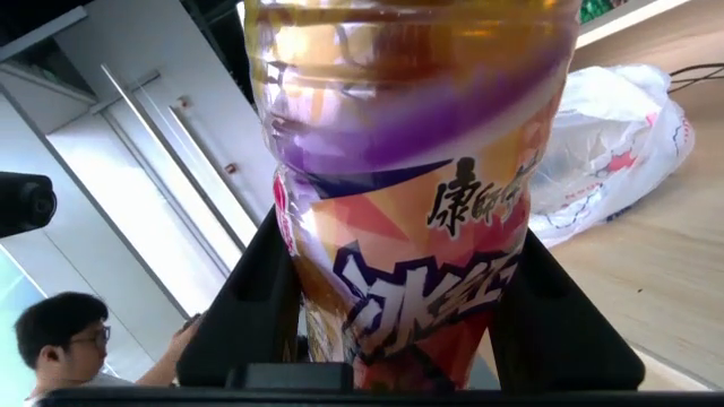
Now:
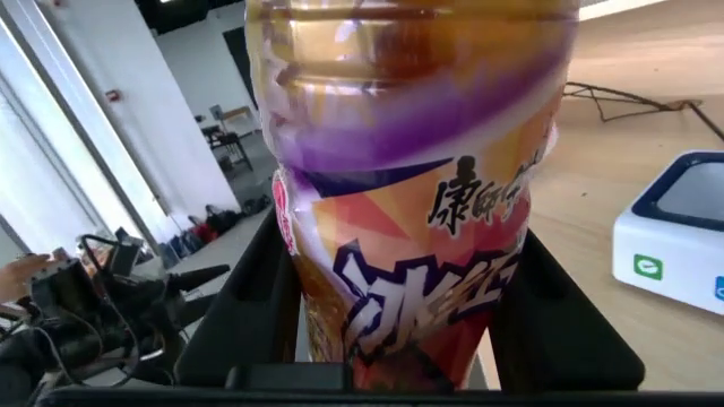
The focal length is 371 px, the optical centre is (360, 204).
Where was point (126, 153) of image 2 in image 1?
[246, 216]
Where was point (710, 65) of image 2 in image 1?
out of view
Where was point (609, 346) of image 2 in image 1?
on the gripper
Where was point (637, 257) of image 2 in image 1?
out of view
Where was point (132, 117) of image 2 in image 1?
[247, 184]
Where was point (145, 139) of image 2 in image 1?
[259, 201]
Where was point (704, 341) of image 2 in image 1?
out of view
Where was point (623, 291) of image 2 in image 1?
out of view
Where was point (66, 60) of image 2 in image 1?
[194, 147]
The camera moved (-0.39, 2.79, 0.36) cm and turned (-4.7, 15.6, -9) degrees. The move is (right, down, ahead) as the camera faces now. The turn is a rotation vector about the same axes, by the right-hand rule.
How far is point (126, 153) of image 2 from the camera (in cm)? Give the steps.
In image 1: (246, 216)
Lens distortion: small
With the camera's turn undone = (246, 216) rotated by (4.7, -15.6, 9) degrees = (124, 156)
Parallax in y = 156 − 153 = 3 px, too small to triangulate
Depth by eye ≈ 285.6 cm
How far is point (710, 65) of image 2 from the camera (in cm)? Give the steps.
In image 1: out of view, so can't triangulate
Depth by eye ≈ 51.5 cm
